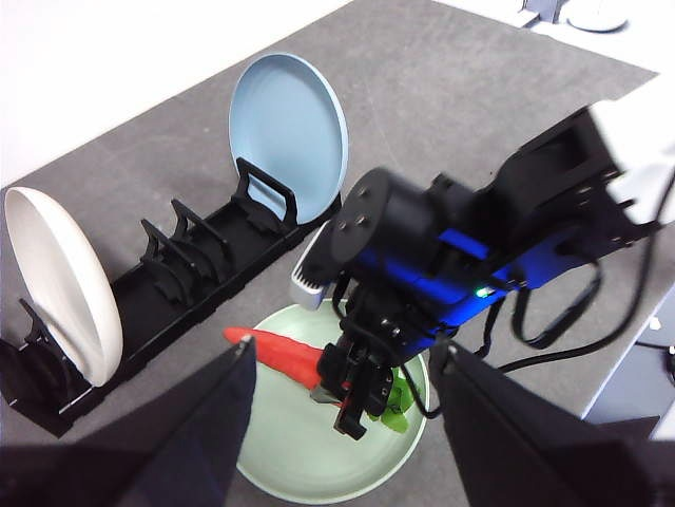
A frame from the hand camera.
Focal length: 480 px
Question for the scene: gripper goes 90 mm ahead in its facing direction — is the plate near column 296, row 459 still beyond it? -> yep
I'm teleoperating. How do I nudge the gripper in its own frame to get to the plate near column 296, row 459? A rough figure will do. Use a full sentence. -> In the gripper's own frame, the offset from the fingertips to the plate near column 296, row 459 is 0.04 m left, 0.25 m down and 0.22 m forward.
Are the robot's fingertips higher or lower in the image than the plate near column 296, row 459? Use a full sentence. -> In the image, the robot's fingertips appear higher than the plate near column 296, row 459.
